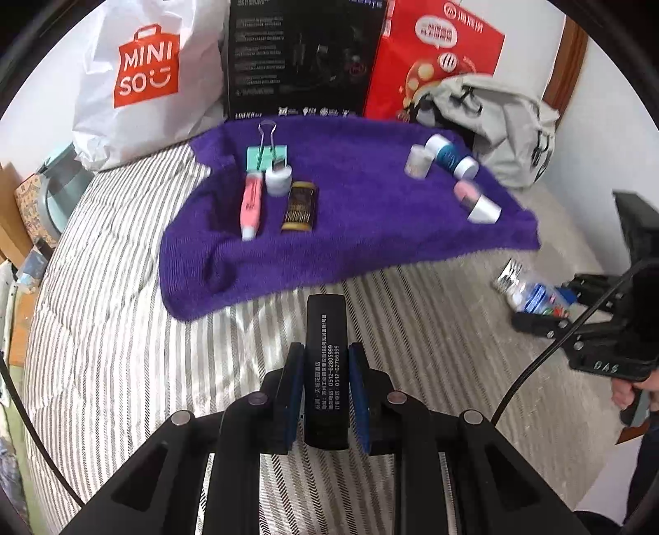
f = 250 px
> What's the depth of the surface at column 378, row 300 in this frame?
17.6 cm
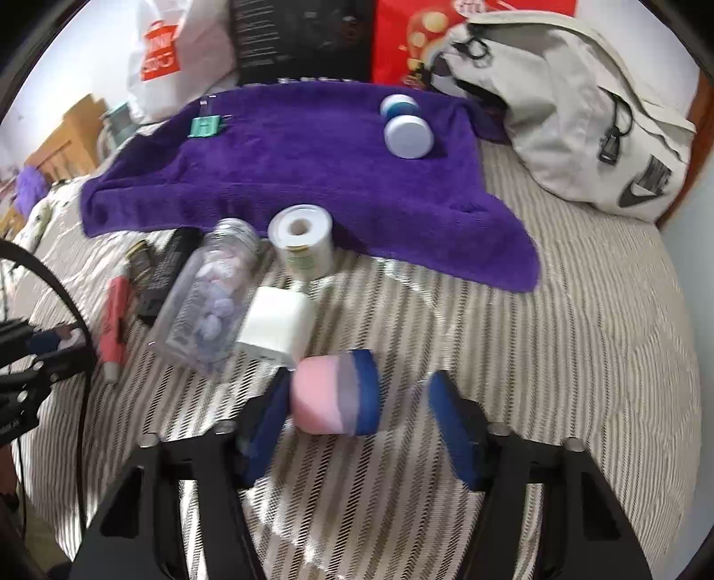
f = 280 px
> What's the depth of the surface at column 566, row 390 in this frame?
11.7 cm
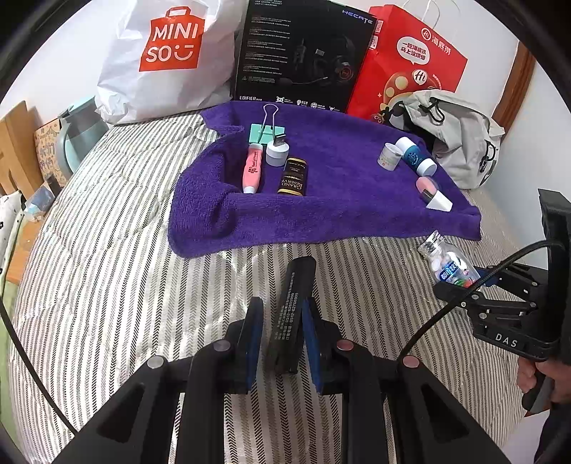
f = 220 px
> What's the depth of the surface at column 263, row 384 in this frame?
11.3 cm
